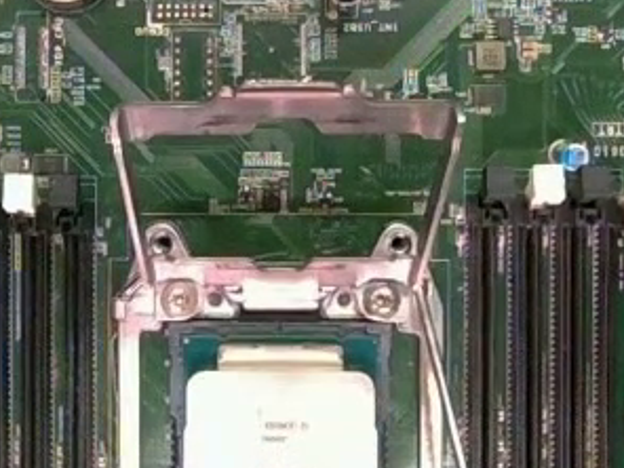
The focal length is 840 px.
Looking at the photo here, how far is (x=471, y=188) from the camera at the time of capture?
7.82 inches

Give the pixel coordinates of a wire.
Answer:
(454,437)

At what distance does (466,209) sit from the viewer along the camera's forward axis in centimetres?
19.8

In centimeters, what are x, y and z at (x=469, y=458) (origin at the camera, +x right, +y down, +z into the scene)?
(3.6, 5.2, 20.2)

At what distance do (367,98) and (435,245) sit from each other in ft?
0.125

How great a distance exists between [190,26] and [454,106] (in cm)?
6.5

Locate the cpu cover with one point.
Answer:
[283,112]

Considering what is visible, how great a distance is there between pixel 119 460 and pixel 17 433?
2.5 centimetres

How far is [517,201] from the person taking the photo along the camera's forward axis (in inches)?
7.66

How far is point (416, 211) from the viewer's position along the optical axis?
7.84 inches

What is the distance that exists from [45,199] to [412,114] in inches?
3.45

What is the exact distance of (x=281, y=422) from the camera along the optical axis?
0.192m

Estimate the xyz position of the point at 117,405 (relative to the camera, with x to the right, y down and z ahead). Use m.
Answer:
(-0.046, 0.040, 0.198)

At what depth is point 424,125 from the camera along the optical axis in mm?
198

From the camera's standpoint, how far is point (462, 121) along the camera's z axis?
200 millimetres

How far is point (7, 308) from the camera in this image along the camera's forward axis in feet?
0.632
